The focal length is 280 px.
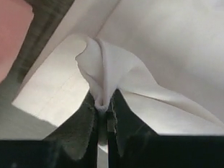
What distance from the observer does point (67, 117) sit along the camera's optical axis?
0.230 m

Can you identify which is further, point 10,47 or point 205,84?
point 205,84

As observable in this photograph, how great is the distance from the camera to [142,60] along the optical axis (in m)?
0.212

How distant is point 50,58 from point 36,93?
0.034 metres

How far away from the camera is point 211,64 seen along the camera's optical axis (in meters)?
0.220

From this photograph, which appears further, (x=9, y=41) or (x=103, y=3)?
(x=103, y=3)

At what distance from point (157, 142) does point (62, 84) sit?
0.602 feet

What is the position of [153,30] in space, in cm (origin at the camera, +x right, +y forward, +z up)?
(3.0, 19.9, 3.8)

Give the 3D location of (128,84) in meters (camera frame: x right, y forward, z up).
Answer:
(0.010, 0.173, 0.000)

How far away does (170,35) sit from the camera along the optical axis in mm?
203

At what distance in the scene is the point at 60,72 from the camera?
0.207 metres

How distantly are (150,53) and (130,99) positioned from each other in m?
0.050

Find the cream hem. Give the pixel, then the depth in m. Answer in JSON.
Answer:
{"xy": [104, 87], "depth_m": 0.140}

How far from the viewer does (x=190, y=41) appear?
0.207 meters

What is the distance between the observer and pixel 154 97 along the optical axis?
0.188 metres

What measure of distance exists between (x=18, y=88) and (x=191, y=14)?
0.139 meters

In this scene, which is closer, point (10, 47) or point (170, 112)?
point (10, 47)

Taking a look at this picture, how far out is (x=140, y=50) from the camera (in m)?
0.207
